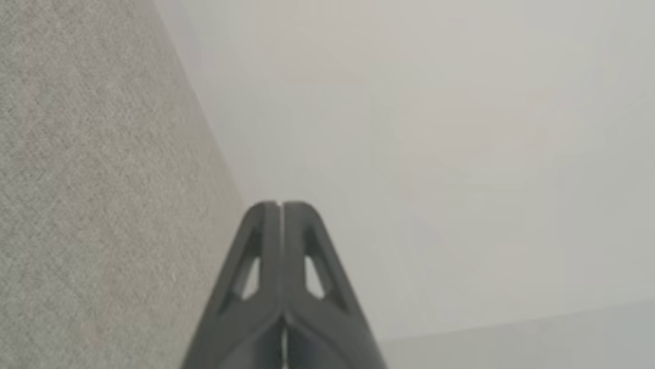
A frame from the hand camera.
### For this photo, is the surface at x=640, y=124 or the surface at x=174, y=335 closer to the camera?
(A) the surface at x=640, y=124 (B) the surface at x=174, y=335
B

### I'd like to know which is nearer the camera: the surface at x=494, y=39 or the surface at x=18, y=219.
(A) the surface at x=18, y=219 (B) the surface at x=494, y=39
A

### What's the depth of the surface at x=235, y=107 in this frame?
(A) 1401 mm (B) 680 mm (C) 330 mm (D) 160 mm
B

### Report the point-to-point distance between the surface at x=205, y=44 and the surface at x=235, y=107.
(A) 16 mm (B) 84 mm (C) 28 mm (D) 48 mm
B

### Quick one: depth of the surface at x=205, y=44?
(A) 321 mm (B) 2462 mm (C) 1248 mm (D) 633 mm
D

